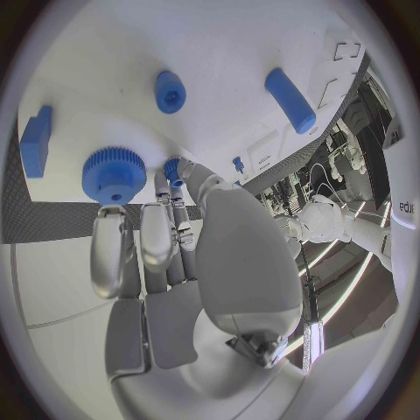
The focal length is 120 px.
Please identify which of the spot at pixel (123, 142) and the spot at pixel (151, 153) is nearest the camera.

the spot at pixel (123, 142)

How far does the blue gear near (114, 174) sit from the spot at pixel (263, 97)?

12.2 cm

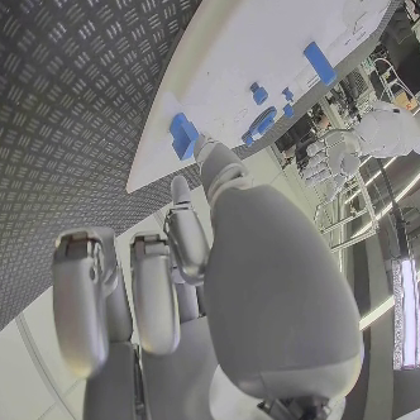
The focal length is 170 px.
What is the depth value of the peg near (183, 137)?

12.3 cm

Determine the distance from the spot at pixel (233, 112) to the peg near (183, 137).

7.8 cm

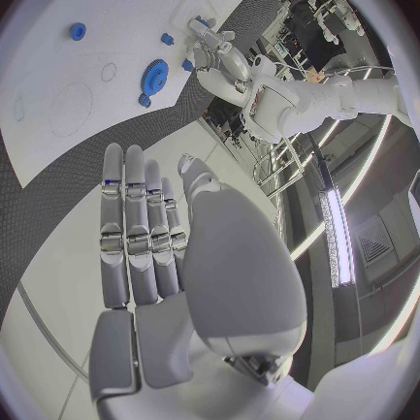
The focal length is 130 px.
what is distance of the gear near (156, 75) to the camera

15.4 cm

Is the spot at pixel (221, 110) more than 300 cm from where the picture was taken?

no

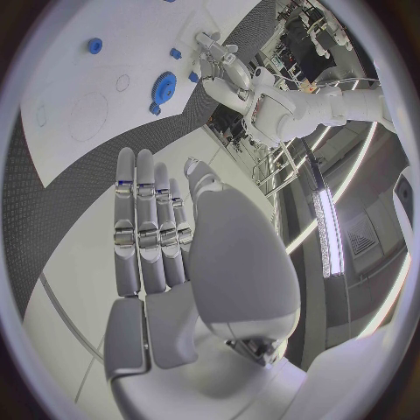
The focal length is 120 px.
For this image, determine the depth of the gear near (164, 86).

15.5 cm

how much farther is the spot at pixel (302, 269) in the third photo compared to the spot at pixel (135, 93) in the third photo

206.3 cm

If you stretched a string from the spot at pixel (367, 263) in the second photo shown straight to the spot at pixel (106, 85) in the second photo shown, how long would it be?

373.2 cm

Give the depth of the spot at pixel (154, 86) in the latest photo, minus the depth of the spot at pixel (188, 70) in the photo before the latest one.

-6.0 cm

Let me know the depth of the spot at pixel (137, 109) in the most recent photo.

15.8 cm

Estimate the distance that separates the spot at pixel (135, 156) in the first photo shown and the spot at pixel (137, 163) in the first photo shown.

0.4 cm

